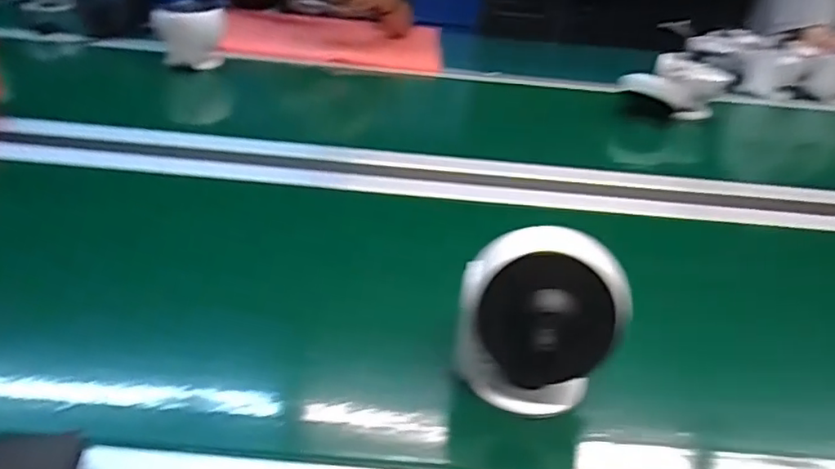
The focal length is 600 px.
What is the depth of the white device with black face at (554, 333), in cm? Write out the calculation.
Endpoints: (540, 225), (540, 417)
Actual size ~ 14.5 cm
Apparent size = 417 - 225 = 192 px
Depth = focal length * actual size / apparent size = 600 * 14.5 / 192 = 45.3 cm
